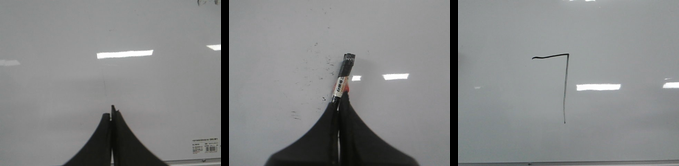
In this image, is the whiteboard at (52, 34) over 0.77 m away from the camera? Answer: no
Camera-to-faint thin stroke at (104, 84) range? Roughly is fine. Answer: 0.32 m
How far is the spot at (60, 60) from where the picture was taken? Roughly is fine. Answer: 0.32 m
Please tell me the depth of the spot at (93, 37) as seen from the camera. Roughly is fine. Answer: 0.31 m
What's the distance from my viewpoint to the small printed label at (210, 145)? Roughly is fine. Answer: 0.33 m
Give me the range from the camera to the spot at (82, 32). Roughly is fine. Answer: 0.31 m
